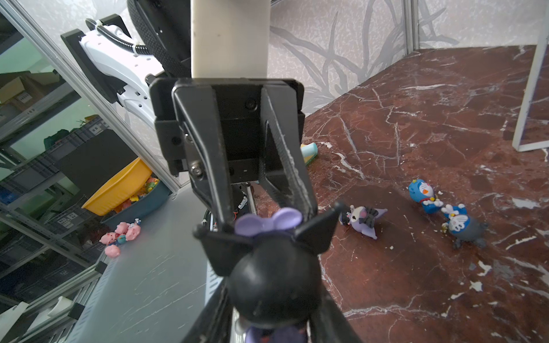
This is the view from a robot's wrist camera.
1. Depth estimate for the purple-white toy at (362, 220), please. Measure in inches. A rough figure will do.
11
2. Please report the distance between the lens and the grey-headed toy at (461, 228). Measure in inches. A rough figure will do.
9
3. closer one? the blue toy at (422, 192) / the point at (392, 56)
blue toy at (422, 192)
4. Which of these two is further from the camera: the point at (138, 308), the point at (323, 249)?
point at (138, 308)
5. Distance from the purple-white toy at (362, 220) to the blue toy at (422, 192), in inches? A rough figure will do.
4
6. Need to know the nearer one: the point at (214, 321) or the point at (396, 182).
point at (214, 321)
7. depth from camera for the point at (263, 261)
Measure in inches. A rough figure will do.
3
